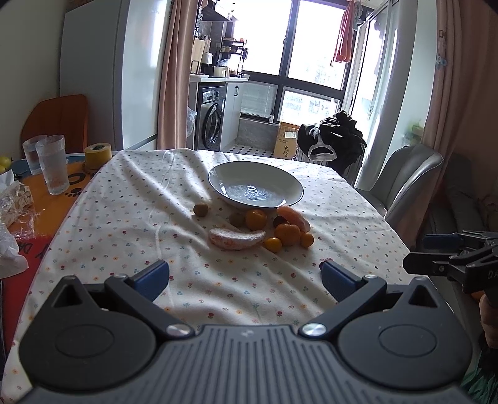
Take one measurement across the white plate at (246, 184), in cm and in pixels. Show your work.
Actual size ≈ 20.2 cm
Edge pixels: (210, 184), (301, 184)
Size in the image = 301 - 210 = 91 px
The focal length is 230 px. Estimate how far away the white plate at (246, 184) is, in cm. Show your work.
Distance = focal length · actual size / size in the image = 230 · 20.2 / 91 = 51.1 cm
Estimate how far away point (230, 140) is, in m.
2.76
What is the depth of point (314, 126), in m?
1.42
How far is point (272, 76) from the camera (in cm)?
260.4
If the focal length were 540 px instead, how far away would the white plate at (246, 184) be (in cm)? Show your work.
Distance = focal length · actual size / size in the image = 540 · 20.2 / 91 = 119.9 cm
